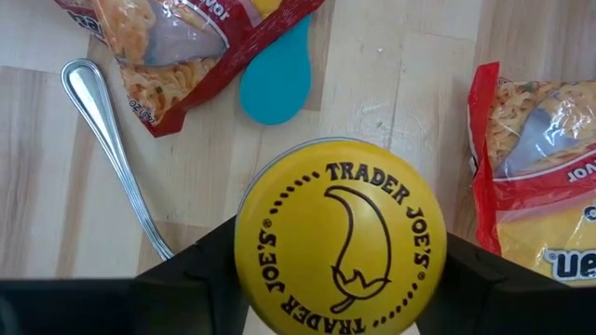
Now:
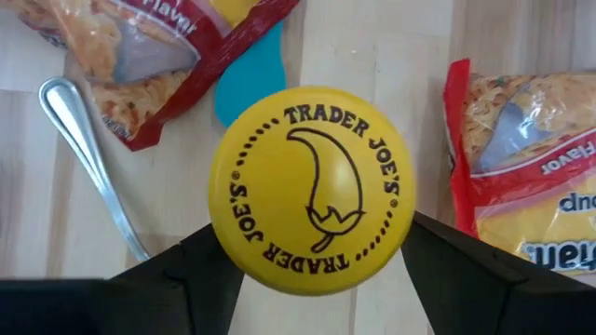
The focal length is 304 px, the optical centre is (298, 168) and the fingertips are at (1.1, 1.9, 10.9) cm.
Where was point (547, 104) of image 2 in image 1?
[575, 112]
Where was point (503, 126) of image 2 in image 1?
[529, 131]
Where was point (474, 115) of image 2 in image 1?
[500, 119]
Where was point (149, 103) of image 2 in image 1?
[176, 89]
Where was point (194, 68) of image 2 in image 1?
[222, 56]
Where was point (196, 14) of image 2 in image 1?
[229, 1]
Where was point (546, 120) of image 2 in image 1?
[574, 128]
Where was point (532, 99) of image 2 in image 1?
[560, 105]
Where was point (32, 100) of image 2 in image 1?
[54, 81]
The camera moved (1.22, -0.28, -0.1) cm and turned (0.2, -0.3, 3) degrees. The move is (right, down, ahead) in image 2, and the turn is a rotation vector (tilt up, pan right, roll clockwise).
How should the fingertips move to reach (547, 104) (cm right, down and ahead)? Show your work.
Same point in image 1: (575, 112)
Lens distortion: small
Corrected for the turn = (575, 112) rotated by (-0.2, 0.3, -3) degrees = (574, 98)
Shift in x = 574 - 547 = 27 px
Pixels from centre = 574 - 298 = 276 px
Depth = (focal length * move right - pixels from centre * move ahead) / shift = (304 * 1.22 - 276 * (-0.1)) / 27 = (370.88 - (-27.6)) / 27 = 398.48 / 27 = 14.8 cm
Right of the camera ~ 12.3 cm
Down from the camera ~ -3.1 cm
Offset = (right, down, depth) - fingertips = (12.3, -3.1, 14.8) - (1.1, 1.9, 10.9) = (11.2, -5.0, 3.9) cm
Between the fingers? no
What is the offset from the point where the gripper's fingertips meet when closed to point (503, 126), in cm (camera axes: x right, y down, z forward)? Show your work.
Same point in image 1: (529, 131)
Lens distortion: small
Corrected for the turn = (529, 131) rotated by (-0.2, 0.3, -3) degrees = (529, 120)
Shift in x = 529 - 503 = 26 px
Pixels from centre = 529 - 298 = 231 px
Depth = (focal length * move right - pixels from centre * move ahead) / shift = (304 * 1.22 - 231 * (-0.1)) / 26 = (370.88 - (-23.1)) / 26 = 393.98 / 26 = 15.2 cm
Right of the camera = (x - centre x) * depth / focal length = (503 - 298) * 15.2 / 304 = 10.2 cm
Down from the camera = (y - centre y) * depth / focal length = (126 - 168) * 15.2 / 304 = -2.1 cm
Offset = (right, down, depth) - fingertips = (10.2, -2.1, 15.2) - (1.1, 1.9, 10.9) = (9.1, -4.0, 4.3) cm
Between the fingers? no
